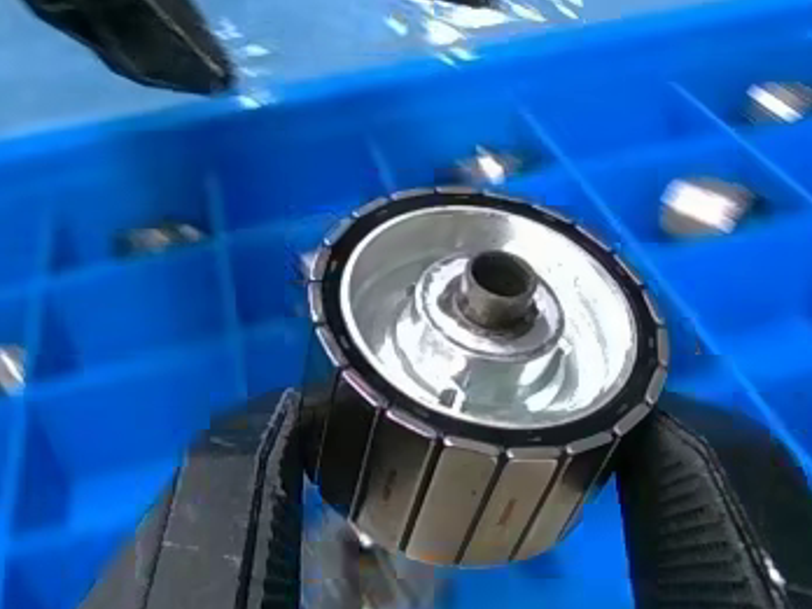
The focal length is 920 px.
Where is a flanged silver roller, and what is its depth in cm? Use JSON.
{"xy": [491, 351], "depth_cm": 8.8}
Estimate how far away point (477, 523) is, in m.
0.090
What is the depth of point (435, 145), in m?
0.307
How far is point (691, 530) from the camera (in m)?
0.078
